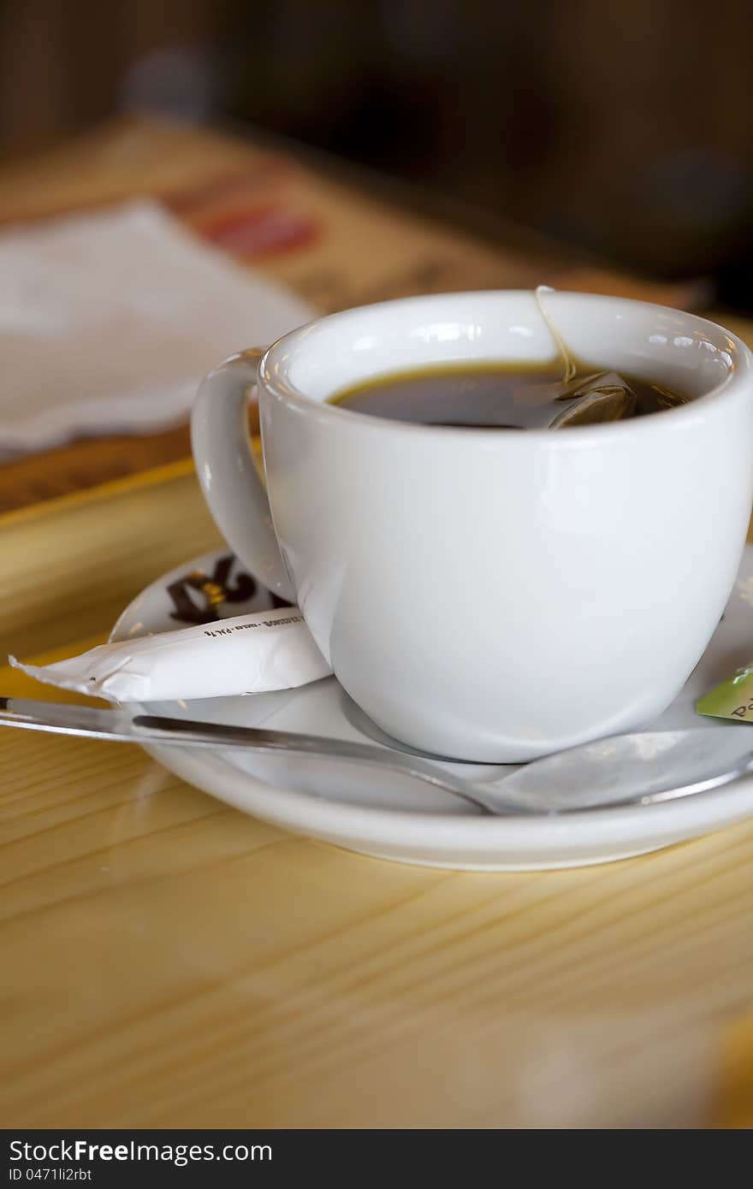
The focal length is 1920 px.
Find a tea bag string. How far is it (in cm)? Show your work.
Position in the image: (554, 333)
Endpoints: (538, 286), (571, 380)
Apparent span = sqrt((571 - 538)^2 + (380 - 286)^2) = 100 px
True span: about 1.9 cm
Distance from the camera = focal length * true span / apparent span = 1920 * 1.9 / 100 = 36.5 cm
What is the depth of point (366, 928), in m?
0.300
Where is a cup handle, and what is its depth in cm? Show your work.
Position in the image: (235, 469)
Endpoints: (216, 369), (281, 597)
Apparent span = sqrt((281 - 216)^2 + (597 - 369)^2) = 237 px
True span: about 4.7 cm
Distance from the camera = focal length * true span / apparent span = 1920 * 4.7 / 237 = 38.1 cm
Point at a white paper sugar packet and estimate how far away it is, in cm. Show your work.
Position in the image: (197, 661)
Endpoints: (13, 666), (317, 649)
Apparent span = sqrt((317 - 13)^2 + (666 - 649)^2) = 304 px
True span: about 5.4 cm
Distance from the camera = focal length * true span / apparent span = 1920 * 5.4 / 304 = 34.1 cm
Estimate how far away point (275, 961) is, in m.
0.294
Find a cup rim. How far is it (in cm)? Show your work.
Position in the image: (505, 435)
Endpoints: (258, 375), (744, 381)
Apparent span = sqrt((744 - 258)^2 + (381 - 375)^2) = 486 px
True span: about 7.9 cm
Distance from the camera = focal length * true span / apparent span = 1920 * 7.9 / 486 = 31.2 cm
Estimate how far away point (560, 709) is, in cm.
32.2
